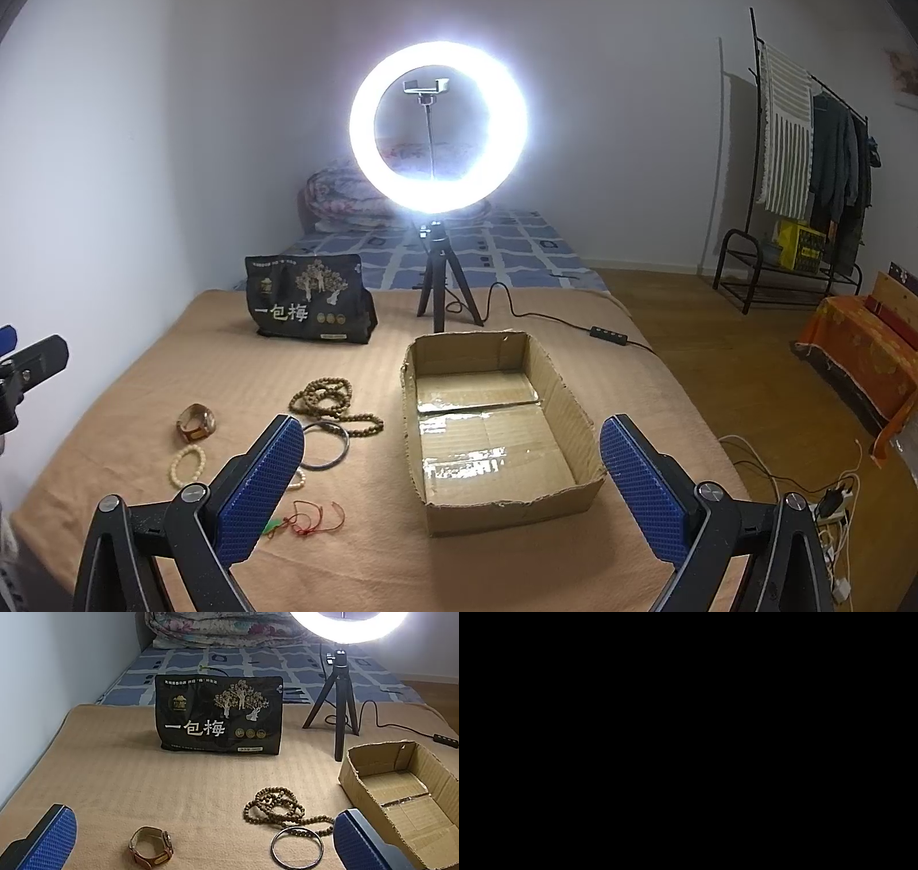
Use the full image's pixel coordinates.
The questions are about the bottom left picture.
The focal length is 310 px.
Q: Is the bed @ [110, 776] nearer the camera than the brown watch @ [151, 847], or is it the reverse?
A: Going with the brown watch.
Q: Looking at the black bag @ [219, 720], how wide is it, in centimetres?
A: Maybe 14.1 cm.
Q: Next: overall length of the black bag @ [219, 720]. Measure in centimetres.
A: 23.5 cm or so.
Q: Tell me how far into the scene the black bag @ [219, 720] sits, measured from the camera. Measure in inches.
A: The camera is 22.6 in from the black bag @ [219, 720].
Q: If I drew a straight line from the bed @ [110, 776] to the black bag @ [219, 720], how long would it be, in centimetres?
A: Straight line: 22.2 cm.
